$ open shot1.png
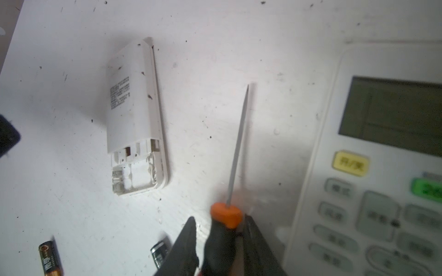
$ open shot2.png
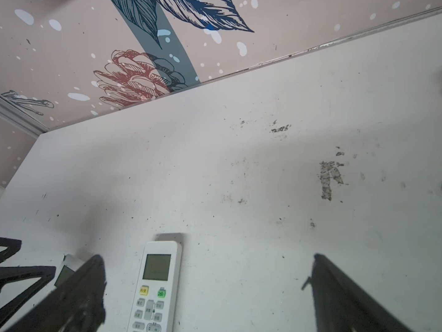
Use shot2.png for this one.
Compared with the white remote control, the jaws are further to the right in the image.
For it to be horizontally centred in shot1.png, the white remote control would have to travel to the right.
